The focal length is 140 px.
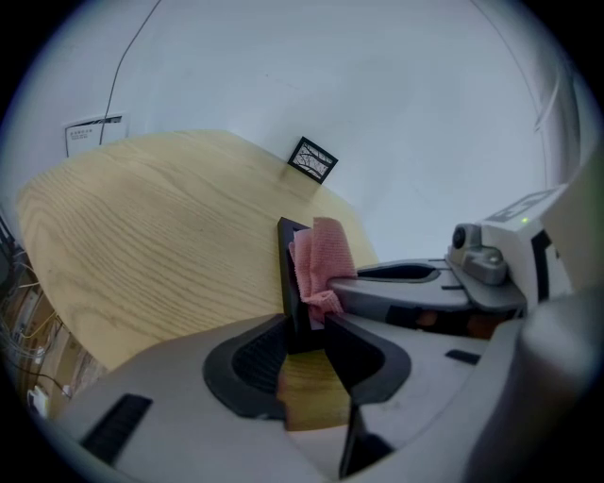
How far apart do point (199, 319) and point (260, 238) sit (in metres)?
0.10

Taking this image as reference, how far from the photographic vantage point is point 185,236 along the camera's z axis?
0.341 feet

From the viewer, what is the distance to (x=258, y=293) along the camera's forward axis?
0.11 metres

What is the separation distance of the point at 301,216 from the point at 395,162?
46.2 centimetres

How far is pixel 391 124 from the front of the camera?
0.36 metres

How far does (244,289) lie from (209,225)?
7.3 centimetres

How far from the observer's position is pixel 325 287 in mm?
120

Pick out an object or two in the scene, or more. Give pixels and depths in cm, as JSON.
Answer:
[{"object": "cloth", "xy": [324, 258], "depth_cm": 12.1}]

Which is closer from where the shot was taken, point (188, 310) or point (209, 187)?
point (188, 310)

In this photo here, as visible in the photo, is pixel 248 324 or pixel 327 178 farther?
pixel 327 178

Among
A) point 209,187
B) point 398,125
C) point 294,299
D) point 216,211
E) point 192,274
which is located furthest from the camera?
point 398,125

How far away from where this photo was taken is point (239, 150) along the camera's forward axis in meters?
0.32

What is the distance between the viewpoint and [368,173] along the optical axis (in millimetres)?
469

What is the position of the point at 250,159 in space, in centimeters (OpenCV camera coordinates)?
(-12.8, -20.2, 31.1)

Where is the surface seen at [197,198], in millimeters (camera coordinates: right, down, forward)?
(-121, -50, 139)

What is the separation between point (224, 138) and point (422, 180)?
0.72m

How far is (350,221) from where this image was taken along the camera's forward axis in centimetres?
40.0

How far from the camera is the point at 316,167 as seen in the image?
18.67 inches
